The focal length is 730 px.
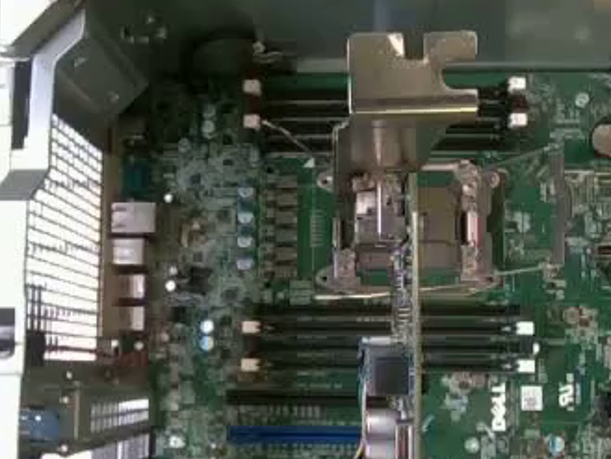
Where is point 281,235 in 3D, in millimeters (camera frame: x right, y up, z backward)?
(-13, -4, -415)

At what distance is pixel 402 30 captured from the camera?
1.275 ft

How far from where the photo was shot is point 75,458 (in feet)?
0.993

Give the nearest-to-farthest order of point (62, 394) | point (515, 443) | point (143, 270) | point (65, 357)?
point (62, 394)
point (65, 357)
point (515, 443)
point (143, 270)

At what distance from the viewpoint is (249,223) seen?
0.418 m

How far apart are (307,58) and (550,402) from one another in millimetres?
235

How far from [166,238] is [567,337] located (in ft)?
0.758

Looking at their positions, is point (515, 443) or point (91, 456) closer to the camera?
point (91, 456)

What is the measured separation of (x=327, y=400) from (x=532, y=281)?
0.130m

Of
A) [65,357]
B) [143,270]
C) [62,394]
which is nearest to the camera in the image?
[62,394]

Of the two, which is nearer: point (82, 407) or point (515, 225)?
point (82, 407)

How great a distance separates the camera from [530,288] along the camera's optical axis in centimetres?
39.8

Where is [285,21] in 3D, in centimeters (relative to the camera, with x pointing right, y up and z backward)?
(-1.0, 10.3, -38.0)

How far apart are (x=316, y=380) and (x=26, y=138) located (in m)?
0.195

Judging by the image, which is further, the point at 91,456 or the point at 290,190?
the point at 290,190

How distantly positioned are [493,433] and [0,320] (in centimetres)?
25.5

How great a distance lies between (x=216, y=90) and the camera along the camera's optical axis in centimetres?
44.0

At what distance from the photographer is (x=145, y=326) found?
0.405 m

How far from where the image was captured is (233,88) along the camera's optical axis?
43.8 cm

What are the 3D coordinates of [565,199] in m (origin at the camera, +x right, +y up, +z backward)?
(0.144, 0.016, -0.405)

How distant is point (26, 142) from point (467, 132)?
0.774 feet

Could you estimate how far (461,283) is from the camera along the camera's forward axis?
0.401 metres

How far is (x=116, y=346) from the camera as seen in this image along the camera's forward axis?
39.2cm
